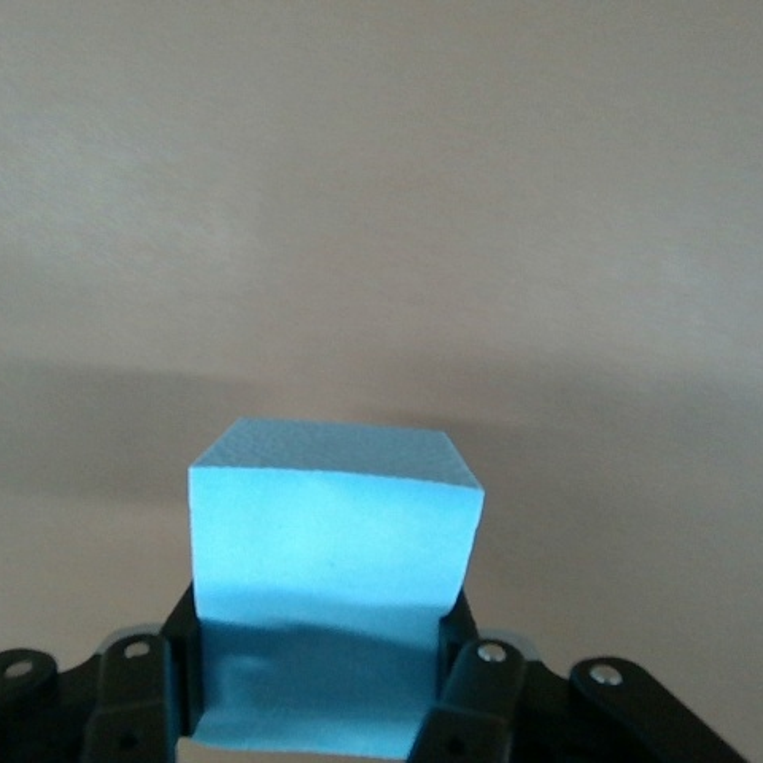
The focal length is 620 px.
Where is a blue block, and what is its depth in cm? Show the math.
Pixel: (336, 528)
Edges: (194, 580), (455, 596)
Apparent span = sqrt((455 - 194)^2 + (596 - 580)^2) = 261 px
Physical span: about 5.3 cm
Distance = focal length * physical span / apparent span = 620 * 5.3 / 261 = 12.6 cm
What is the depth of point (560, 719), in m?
0.105
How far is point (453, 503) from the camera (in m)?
0.122
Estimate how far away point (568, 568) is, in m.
0.321
